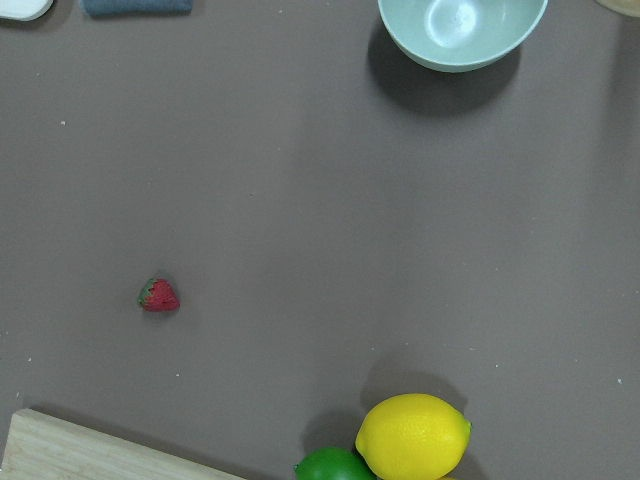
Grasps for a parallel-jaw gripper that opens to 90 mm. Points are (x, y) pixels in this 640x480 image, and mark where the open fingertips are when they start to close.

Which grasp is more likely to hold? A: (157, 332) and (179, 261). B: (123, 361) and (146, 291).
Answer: A

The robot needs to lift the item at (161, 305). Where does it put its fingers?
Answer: [[163, 268], [167, 321]]

